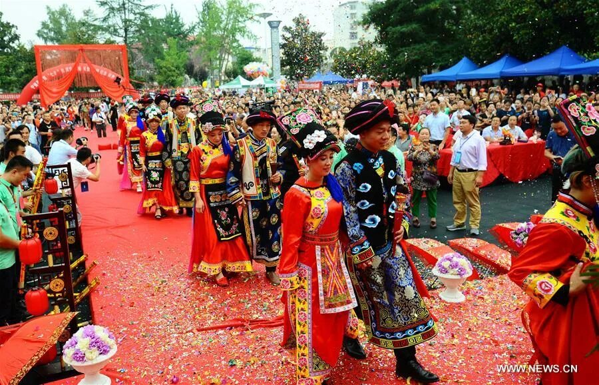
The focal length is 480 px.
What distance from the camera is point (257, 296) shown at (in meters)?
4.91

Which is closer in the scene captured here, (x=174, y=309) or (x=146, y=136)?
(x=174, y=309)

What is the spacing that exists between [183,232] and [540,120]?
921 centimetres

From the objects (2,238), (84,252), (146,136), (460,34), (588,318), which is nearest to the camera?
(588,318)

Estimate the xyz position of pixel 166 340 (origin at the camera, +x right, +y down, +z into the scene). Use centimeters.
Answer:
(-111, 124, 405)

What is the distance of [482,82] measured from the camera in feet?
73.4

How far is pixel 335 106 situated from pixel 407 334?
15.8 m

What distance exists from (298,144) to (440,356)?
1.90m

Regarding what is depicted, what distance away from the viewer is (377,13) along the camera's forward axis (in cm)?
2594

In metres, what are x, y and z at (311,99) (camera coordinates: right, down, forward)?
(0.44, -3.30, 17.11)

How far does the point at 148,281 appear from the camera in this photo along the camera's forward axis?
5.39 meters

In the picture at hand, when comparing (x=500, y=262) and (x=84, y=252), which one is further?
(x=84, y=252)

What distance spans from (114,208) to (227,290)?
471cm

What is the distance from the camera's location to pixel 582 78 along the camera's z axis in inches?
727

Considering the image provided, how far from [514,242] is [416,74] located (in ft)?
77.4

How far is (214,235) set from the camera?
5.16m

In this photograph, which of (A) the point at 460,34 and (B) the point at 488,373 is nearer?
(B) the point at 488,373

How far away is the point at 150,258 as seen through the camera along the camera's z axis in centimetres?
617

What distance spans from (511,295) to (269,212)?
2515mm

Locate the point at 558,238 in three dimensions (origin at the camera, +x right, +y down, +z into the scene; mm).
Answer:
(1333, 235, 2484)

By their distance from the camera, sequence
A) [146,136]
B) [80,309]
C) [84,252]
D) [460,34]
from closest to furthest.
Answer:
[80,309]
[84,252]
[146,136]
[460,34]

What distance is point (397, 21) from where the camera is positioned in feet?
83.6

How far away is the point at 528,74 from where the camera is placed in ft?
54.0
